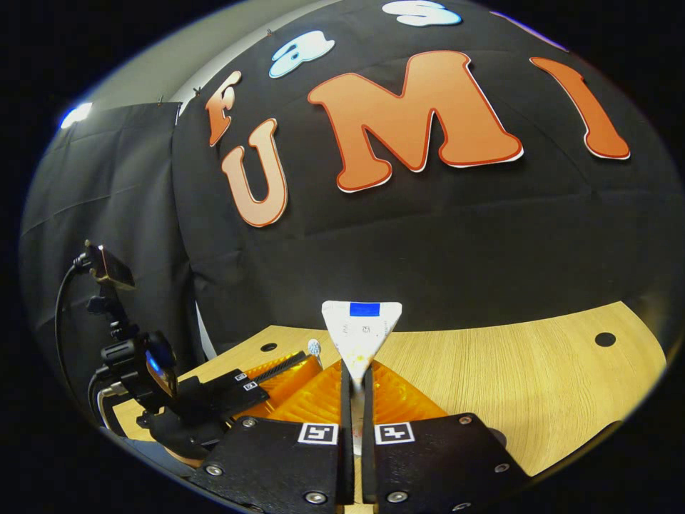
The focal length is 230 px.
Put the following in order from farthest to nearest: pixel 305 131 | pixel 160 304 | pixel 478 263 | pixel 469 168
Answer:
pixel 160 304, pixel 305 131, pixel 478 263, pixel 469 168

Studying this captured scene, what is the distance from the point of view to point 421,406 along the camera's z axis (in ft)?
0.261

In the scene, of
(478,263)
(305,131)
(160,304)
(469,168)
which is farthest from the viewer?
(160,304)

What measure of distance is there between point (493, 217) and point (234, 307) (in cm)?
87.7

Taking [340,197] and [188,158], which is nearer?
[340,197]

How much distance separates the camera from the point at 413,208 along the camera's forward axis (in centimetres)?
42.6

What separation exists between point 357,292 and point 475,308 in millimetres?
290

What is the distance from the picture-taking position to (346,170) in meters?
0.461

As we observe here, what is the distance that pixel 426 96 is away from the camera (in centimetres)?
30.5

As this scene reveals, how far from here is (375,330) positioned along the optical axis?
132 millimetres

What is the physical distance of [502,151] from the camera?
283 mm

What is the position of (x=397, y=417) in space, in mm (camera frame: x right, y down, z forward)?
(23, 78, 73)

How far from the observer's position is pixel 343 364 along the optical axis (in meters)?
0.123

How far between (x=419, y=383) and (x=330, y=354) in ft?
0.823

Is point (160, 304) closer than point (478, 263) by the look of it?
No

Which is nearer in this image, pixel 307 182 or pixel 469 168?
pixel 469 168

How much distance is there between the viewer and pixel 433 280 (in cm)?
46.3

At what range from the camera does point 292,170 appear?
0.532 meters

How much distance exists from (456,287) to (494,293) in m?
0.089

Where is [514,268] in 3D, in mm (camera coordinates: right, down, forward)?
(342, 22, 362)

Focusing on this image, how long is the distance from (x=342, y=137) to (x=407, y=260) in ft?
1.102

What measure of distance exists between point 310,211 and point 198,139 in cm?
72.3

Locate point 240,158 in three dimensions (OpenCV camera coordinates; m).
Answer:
(-0.334, -0.363, 0.624)
